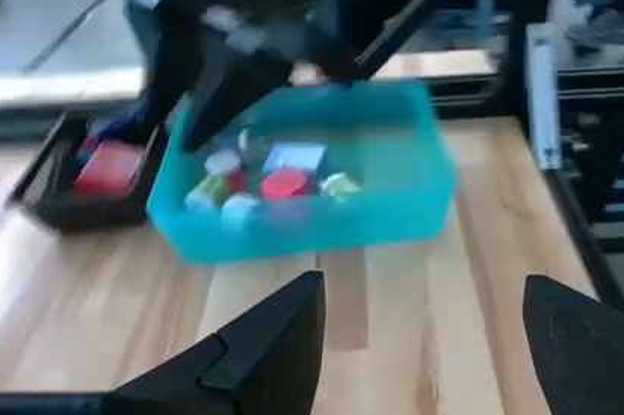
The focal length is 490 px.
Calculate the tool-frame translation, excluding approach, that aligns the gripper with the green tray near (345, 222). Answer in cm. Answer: 4.0 cm to the left / 8.9 cm down
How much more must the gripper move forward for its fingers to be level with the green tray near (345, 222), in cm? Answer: 29.4 cm
